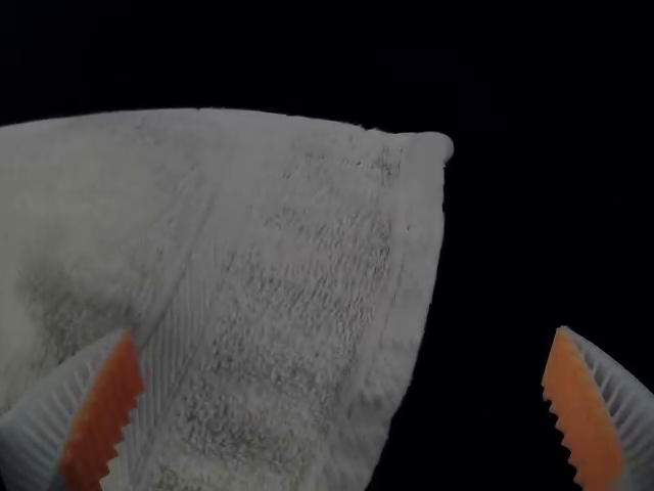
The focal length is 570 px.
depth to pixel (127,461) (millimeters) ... 167
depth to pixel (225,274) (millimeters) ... 184
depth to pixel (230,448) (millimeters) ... 161
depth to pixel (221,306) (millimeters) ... 181
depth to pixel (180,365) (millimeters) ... 177
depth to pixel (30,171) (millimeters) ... 221
